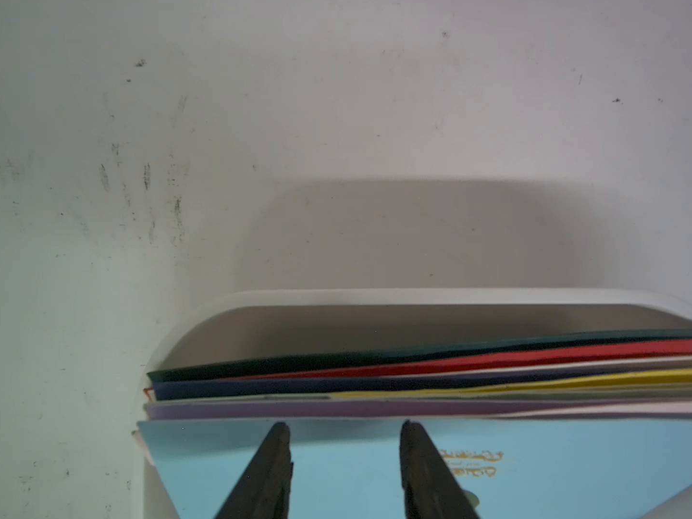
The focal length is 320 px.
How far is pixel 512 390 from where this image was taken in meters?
0.121

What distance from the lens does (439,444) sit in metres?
0.117

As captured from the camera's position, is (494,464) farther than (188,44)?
No

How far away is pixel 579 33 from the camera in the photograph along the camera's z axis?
19.1 cm

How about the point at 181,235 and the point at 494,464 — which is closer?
the point at 494,464

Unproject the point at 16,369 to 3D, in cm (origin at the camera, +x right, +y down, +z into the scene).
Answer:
(-19.3, 6.0, 19.4)

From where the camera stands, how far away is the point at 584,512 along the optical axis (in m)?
0.146

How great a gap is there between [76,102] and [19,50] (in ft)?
0.149

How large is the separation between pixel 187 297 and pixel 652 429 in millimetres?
222

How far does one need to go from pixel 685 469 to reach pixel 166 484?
0.650 ft

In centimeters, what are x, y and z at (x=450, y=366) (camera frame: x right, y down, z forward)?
(4.0, 3.9, 12.5)

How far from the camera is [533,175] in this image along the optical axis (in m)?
0.189

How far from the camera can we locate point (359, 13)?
0.636 ft

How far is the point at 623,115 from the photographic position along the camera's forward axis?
18.9 centimetres

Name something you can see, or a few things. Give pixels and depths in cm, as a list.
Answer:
- sealed envelopes (446, 371): 12.4 cm
- light blue envelope (545, 476): 12.8 cm

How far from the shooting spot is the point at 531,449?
119 millimetres

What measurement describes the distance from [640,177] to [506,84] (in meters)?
0.095

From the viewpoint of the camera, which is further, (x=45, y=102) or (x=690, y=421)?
(x=45, y=102)
